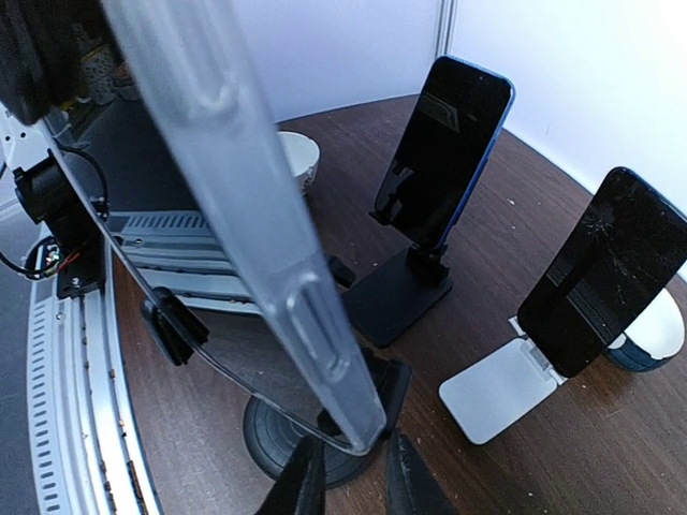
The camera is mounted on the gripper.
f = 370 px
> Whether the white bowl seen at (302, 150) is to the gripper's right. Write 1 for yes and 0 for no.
0
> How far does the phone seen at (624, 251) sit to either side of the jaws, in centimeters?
right 16.4
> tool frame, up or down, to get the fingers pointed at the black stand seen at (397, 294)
down
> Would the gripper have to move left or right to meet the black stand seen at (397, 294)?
right
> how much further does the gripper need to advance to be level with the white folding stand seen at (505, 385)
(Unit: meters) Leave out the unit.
0.162
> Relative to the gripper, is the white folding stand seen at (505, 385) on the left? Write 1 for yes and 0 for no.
0
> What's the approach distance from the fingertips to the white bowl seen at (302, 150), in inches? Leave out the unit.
16.3
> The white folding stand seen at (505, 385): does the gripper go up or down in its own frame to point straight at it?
down
